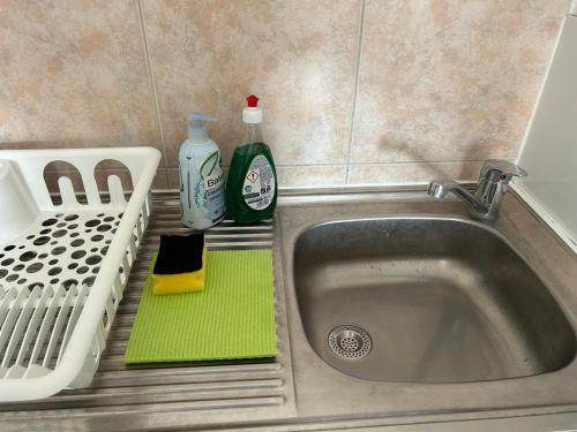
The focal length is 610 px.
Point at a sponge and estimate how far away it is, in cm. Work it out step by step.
Location: (180, 264)
Edge pixels: (165, 293), (195, 234)
Size in the image = √((195 − 165)² + (293 − 234)²) = 66 px
Physical size ≈ 9.3 cm
Distance from the camera = focal length × physical size ÷ size in the image = 610 × 9.3 ÷ 66 = 86.0 cm
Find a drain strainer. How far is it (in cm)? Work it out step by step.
Location: (350, 342)
Edge pixels: (328, 338), (371, 347)
Size in the image = √((371 − 328)² + (347 − 338)²) = 44 px
Physical size ≈ 7.1 cm
Distance from the camera = focal length × physical size ÷ size in the image = 610 × 7.1 ÷ 44 = 98.4 cm
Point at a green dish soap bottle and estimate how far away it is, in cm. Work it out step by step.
Location: (252, 172)
Edge pixels: (249, 222), (253, 95)
Size in the image = √((253 − 249)² + (222 − 95)²) = 127 px
Physical size ≈ 20.1 cm
Distance from the camera = focal length × physical size ÷ size in the image = 610 × 20.1 ÷ 127 = 96.5 cm
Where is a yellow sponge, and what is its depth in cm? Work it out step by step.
Location: (181, 280)
Edge pixels: (152, 290), (205, 271)
Size in the image = √((205 − 152)² + (290 − 271)²) = 56 px
Physical size ≈ 7.9 cm
Distance from the camera = focal length × physical size ÷ size in the image = 610 × 7.9 ÷ 56 = 86.1 cm
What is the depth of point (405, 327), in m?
1.013
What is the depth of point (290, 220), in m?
1.031
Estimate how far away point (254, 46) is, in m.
0.946
